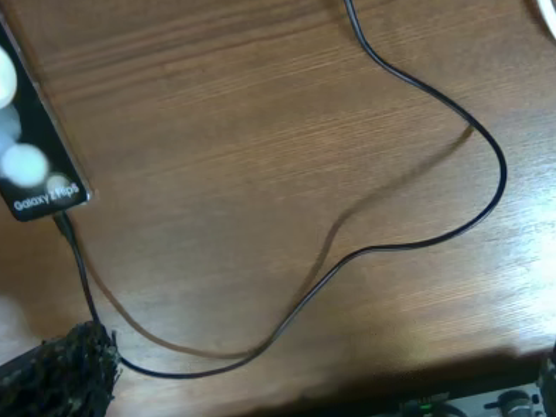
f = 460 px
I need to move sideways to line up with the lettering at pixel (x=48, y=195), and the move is 23 centimeters to the left.
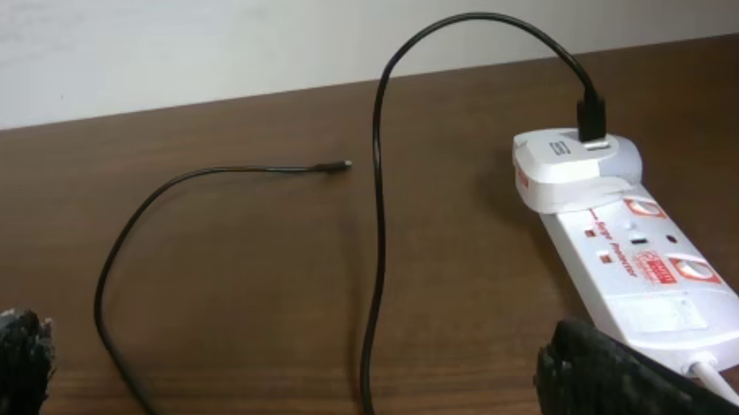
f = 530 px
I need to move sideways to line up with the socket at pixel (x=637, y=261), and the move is 18 centimeters to the right.
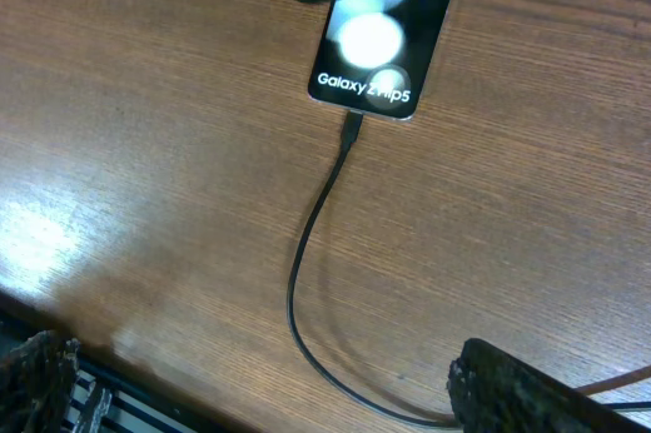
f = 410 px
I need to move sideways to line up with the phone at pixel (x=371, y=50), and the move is 6 centimeters to the right.
